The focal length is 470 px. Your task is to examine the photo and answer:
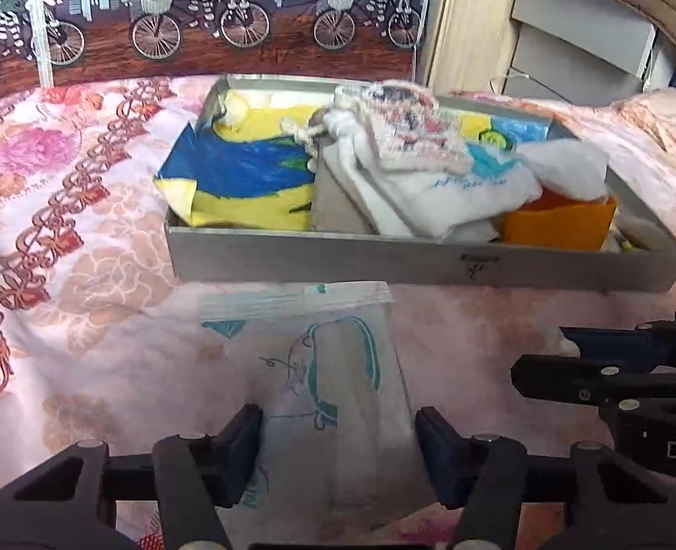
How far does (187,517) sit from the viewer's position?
0.217 ft

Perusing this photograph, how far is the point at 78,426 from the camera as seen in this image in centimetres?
16.0

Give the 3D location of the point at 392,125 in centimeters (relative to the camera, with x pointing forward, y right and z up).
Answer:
(25.7, 3.1, 8.5)

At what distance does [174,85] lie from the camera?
0.448m

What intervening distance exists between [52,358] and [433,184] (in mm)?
207

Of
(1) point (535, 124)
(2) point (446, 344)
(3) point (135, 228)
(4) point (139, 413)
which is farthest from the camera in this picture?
(1) point (535, 124)

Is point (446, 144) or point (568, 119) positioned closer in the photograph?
point (446, 144)

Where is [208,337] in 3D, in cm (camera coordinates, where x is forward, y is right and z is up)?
(21.1, -6.0, -2.9)

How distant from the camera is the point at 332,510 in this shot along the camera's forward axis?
129 millimetres

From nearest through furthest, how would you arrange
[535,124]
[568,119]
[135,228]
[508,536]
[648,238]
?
[508,536] → [135,228] → [648,238] → [535,124] → [568,119]

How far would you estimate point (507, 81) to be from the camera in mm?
1066

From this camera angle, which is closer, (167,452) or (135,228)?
(167,452)

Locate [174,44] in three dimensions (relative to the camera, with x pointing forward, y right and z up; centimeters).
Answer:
(78.9, -31.5, 45.0)

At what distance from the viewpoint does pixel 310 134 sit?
33.4cm

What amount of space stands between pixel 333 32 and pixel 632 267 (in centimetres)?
82.9

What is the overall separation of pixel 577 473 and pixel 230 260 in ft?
0.615

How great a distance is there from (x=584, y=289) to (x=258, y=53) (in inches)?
32.05

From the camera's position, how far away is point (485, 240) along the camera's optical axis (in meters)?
0.264

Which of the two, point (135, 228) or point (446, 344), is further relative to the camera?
point (135, 228)

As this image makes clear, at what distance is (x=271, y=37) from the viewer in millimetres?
852

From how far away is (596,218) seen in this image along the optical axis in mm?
281

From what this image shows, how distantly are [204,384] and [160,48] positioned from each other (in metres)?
0.818

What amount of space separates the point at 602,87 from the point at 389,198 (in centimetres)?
79.2
